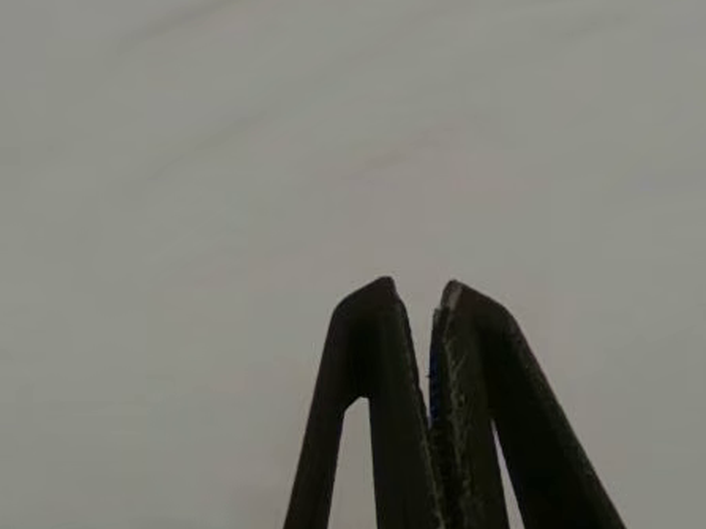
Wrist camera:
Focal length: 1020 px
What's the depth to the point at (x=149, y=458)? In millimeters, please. 365
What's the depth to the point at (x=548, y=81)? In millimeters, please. 396
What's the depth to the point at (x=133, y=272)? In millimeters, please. 394
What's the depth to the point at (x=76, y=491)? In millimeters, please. 369
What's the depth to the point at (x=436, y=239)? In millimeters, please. 374
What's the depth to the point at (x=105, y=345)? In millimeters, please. 383
